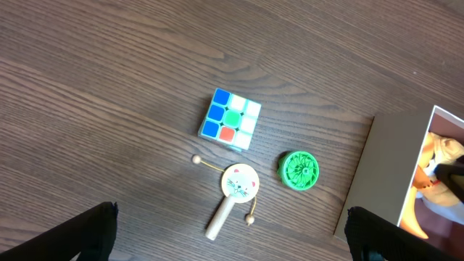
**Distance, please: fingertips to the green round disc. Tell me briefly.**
9.1 in from the fingertips.

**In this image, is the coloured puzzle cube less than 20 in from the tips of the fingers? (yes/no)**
yes

